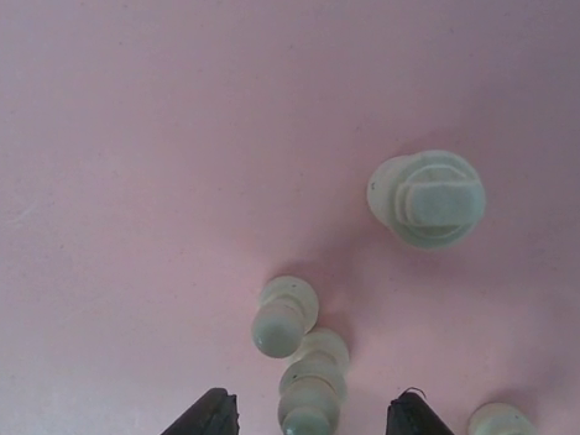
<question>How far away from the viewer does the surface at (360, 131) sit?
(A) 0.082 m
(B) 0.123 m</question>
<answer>B</answer>
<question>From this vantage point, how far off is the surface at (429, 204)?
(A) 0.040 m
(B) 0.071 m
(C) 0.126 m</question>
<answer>B</answer>
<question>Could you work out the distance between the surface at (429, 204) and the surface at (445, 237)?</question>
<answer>0.007 m</answer>
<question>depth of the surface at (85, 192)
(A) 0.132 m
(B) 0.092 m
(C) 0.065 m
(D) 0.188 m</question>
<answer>A</answer>
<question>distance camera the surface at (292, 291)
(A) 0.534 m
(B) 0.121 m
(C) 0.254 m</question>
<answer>B</answer>
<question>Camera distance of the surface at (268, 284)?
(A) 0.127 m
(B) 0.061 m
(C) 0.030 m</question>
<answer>A</answer>
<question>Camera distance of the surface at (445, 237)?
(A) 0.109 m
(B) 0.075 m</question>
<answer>B</answer>
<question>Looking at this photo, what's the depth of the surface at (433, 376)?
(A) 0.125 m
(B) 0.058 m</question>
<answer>A</answer>
